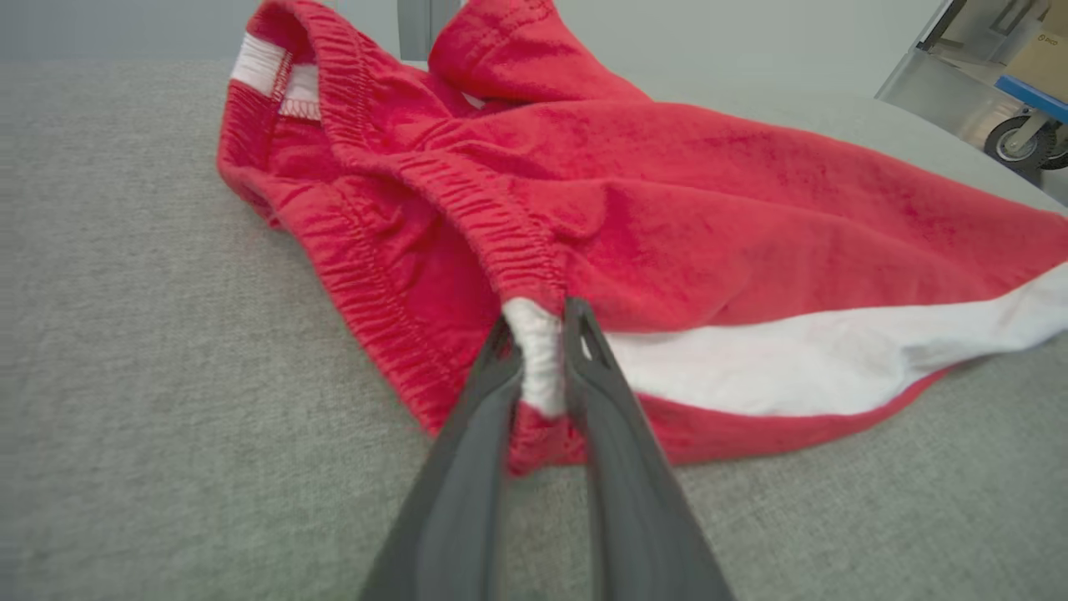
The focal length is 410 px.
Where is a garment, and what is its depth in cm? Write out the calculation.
Location: (795, 272)
Endpoints: (225, 107), (915, 397)
Size in pixels = √((915 - 225)² + (397 - 107)²) = 748 px
Actual size ≈ 25.9 cm
Depth = focal length × actual size / size in pixels = 410 × 25.9 / 748 = 14.2 cm
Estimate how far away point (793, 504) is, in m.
0.104
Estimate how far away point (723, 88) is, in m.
0.331
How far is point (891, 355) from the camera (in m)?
0.128
